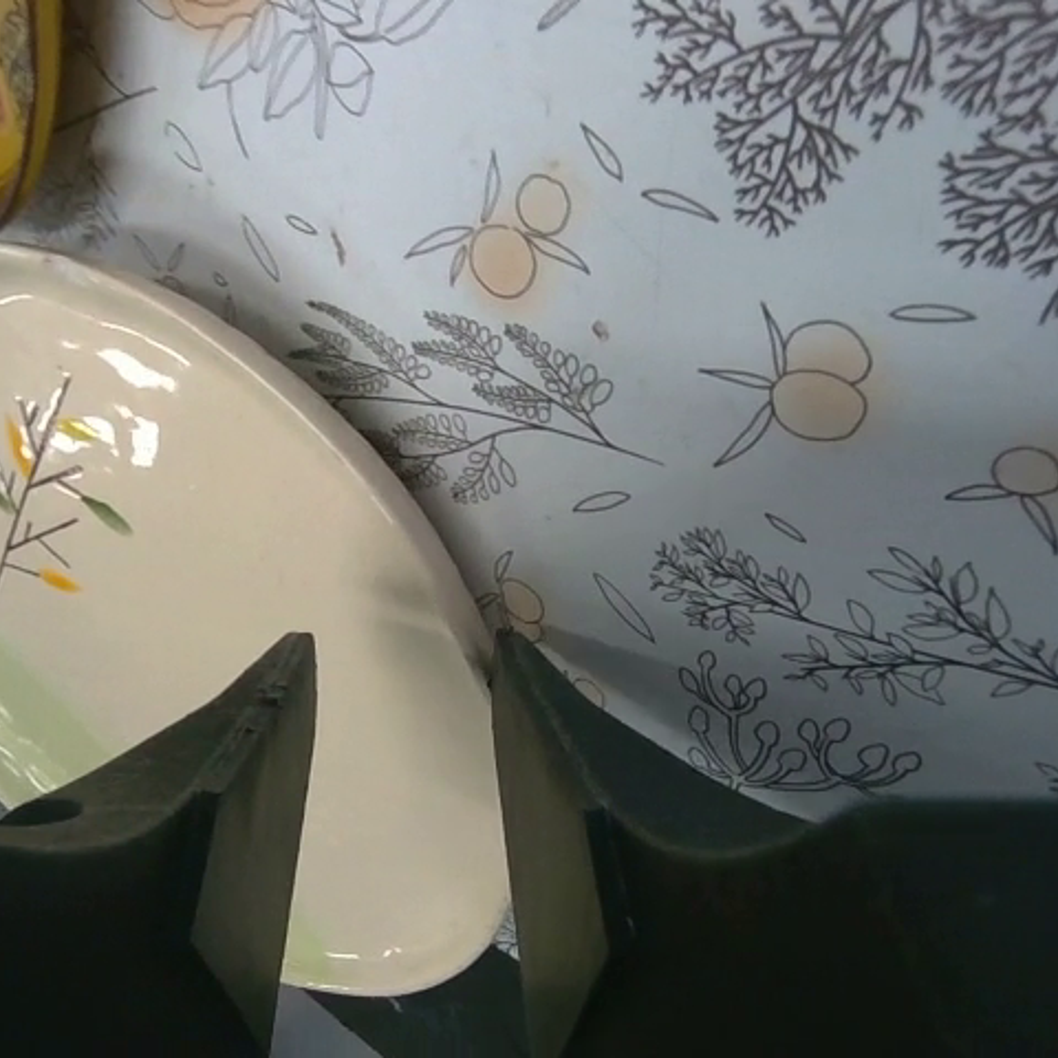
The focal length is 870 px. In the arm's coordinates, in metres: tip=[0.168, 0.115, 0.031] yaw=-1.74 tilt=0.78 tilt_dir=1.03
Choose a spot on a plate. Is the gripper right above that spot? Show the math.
Plate: at (93, 497)
Spot straight below the gripper: (443, 620)
Gap right in the image ≈ -0.085 m
Gap up in the image ≈ -0.001 m
Image right, in the arm's axes = (cos(yaw), sin(yaw)) = (cos(-1.74), sin(-1.74)) = (-0.168, -0.986)
Image up, in the arm's axes = (-sin(yaw), cos(yaw)) = (0.986, -0.168)
Move = gap right * image right + gap up * image up = -0.085 * (-0.168, -0.986) + (-0.001) * (0.986, -0.168) = (0.013, 0.084) m
Target = tip + move = (0.168, 0.115) + (0.013, 0.084) = (0.181, 0.199) m
Distance to move = sqrt(0.013^2 + 0.084^2) = 0.085 m
Lined up (within 0.02 m)? 0.085 >= 0.02, so no
